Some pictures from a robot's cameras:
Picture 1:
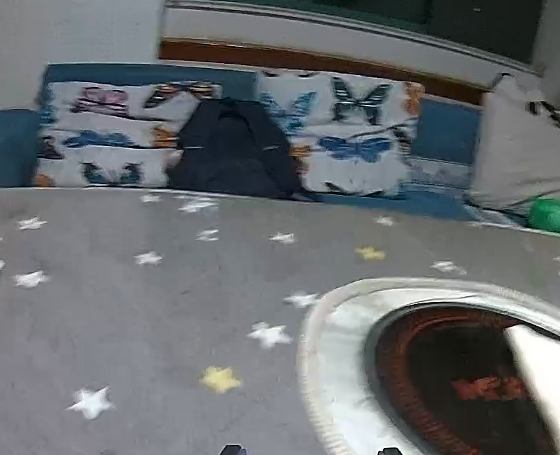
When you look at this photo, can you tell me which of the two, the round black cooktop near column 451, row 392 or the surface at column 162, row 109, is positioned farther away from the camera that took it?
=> The surface at column 162, row 109
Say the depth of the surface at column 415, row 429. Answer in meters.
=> 0.28 meters
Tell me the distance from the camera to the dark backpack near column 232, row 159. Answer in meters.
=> 1.56 meters
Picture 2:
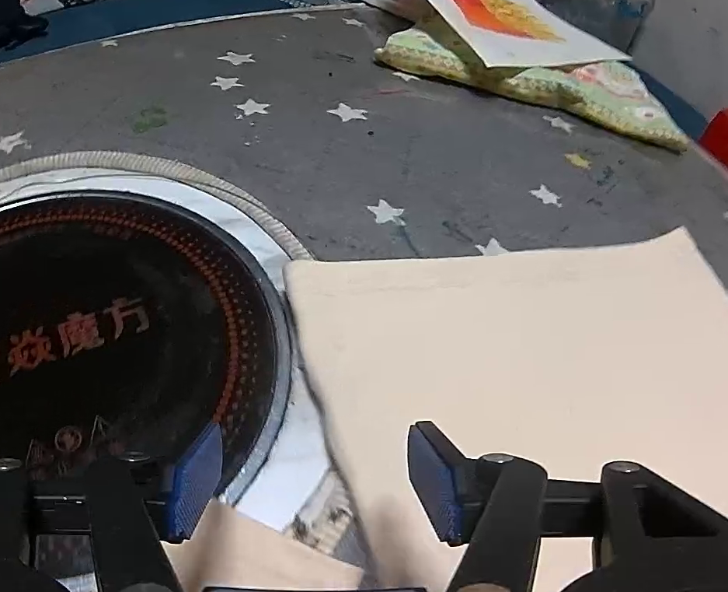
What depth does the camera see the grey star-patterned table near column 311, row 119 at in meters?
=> 0.41 meters
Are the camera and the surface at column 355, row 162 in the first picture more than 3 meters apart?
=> No
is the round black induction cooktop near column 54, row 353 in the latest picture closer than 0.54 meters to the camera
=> Yes
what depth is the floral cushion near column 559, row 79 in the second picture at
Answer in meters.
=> 0.48 meters
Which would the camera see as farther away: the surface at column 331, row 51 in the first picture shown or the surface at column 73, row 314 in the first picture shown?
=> The surface at column 331, row 51 in the first picture shown
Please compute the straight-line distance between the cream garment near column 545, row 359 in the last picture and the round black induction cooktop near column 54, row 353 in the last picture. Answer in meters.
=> 0.24 meters
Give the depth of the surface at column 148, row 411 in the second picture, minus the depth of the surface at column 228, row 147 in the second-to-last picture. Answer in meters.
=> -1.34 meters
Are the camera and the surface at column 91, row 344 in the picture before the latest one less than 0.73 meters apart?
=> Yes
